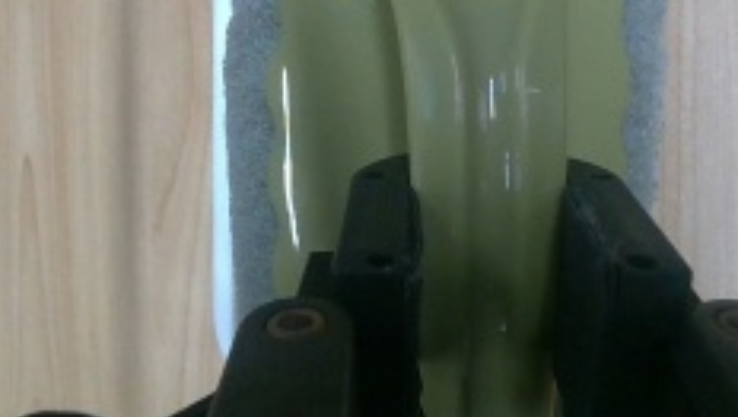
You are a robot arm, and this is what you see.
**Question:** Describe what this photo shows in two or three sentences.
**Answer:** Two black gripper fingers reach up from the bottom of the photo, with a shiny olive-green piece of material between them. Behind it is more of the same green, bordered by a speckled grey layer and a pale edge on the left. Light, wood-grained surfaces show on both sides.

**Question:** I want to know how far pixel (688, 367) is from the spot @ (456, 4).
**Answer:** 55 millimeters

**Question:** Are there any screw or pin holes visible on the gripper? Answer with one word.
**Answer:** Yes

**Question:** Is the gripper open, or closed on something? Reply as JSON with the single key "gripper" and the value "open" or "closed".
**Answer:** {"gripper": "closed"}

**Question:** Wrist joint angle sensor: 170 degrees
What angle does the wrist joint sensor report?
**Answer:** 170 degrees

